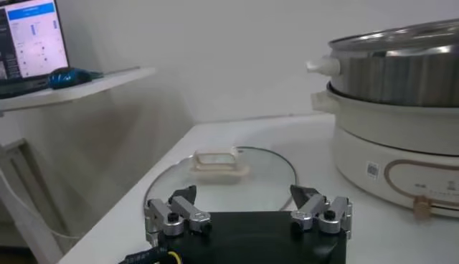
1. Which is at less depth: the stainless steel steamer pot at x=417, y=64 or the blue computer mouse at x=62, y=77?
stainless steel steamer pot
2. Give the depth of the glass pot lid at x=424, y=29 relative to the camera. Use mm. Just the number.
420
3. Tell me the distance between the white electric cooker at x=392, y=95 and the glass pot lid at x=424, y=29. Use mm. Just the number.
259
